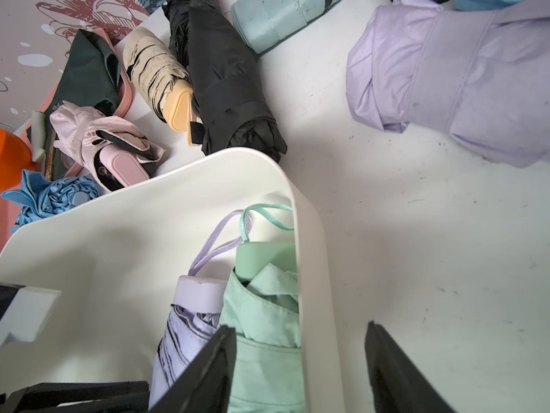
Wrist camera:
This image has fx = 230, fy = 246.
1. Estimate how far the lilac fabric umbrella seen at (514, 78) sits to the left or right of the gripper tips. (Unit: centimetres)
Right 10.9 centimetres.
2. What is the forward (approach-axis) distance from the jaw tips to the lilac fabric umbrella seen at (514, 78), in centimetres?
7.0 centimetres.
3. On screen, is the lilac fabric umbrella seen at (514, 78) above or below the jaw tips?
Above.
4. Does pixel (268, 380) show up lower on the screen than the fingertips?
Yes.
